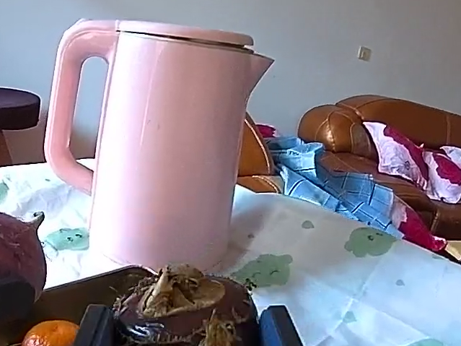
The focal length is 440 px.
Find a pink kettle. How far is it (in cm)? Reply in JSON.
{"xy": [164, 176], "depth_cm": 37.0}
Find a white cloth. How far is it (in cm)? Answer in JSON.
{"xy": [364, 297], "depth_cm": 38.1}
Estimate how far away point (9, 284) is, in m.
0.167
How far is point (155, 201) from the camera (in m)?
0.377
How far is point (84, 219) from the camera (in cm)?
49.3
